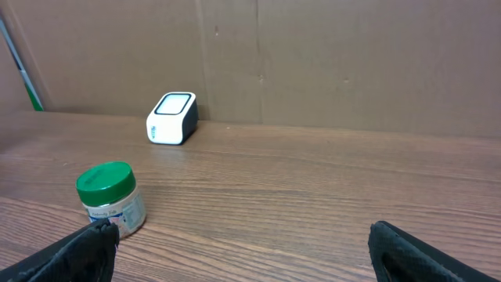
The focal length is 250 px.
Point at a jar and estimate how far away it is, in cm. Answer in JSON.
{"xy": [106, 189], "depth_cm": 29.7}
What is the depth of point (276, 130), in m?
0.613
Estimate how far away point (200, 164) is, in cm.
49.4
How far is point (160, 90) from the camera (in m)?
0.713
